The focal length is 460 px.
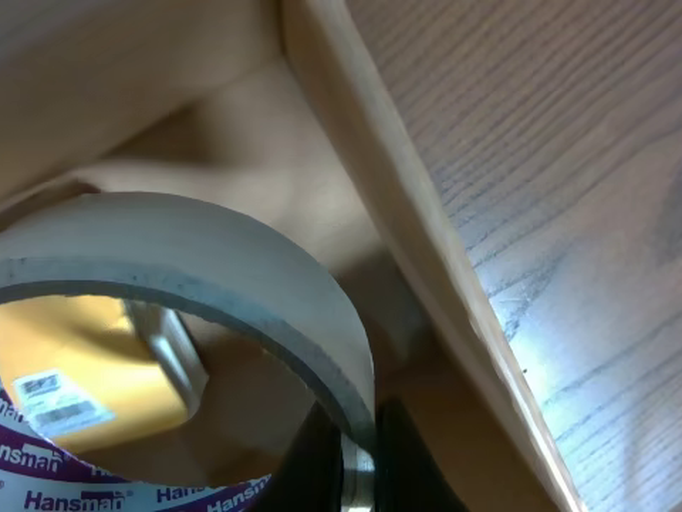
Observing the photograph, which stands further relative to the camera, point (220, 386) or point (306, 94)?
point (220, 386)

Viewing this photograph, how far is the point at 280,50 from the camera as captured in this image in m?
0.16

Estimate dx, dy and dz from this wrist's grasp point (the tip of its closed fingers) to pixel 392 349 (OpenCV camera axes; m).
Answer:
(0.020, 0.004, 0.095)

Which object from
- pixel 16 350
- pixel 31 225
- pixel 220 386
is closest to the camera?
pixel 31 225

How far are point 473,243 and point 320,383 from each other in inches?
5.01

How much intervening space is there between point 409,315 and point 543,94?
99mm

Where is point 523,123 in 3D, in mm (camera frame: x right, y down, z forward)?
(70, -51, 174)

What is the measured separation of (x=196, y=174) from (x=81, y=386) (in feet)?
0.26

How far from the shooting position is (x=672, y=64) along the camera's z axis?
0.17 meters

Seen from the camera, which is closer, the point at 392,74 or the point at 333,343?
the point at 333,343

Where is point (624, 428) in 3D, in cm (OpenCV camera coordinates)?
(13.9, 8.5, 22.0)

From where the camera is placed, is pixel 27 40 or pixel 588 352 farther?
pixel 588 352

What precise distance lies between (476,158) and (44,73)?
15.2 cm

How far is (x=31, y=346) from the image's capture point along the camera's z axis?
0.15 m

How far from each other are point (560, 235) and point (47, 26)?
0.20 metres

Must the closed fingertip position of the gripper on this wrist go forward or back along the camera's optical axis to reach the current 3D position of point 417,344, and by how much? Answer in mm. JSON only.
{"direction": "forward", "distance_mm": 96}

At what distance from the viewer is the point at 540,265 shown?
7.53 inches

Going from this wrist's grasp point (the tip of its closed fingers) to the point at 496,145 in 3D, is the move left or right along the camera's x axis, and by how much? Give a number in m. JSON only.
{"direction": "right", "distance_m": 0.058}

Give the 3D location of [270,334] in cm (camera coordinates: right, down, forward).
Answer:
(-1.1, 1.2, 7.1)

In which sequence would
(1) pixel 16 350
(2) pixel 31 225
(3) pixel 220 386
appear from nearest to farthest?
1. (2) pixel 31 225
2. (1) pixel 16 350
3. (3) pixel 220 386

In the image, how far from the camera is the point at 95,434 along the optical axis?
16.1 centimetres

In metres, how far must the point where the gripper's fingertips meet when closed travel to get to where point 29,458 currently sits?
0.08

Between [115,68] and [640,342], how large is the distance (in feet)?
0.79

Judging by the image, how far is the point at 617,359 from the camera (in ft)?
0.68

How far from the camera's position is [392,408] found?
0.276ft

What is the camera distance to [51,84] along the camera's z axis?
0.15m

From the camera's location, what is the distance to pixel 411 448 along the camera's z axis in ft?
0.23
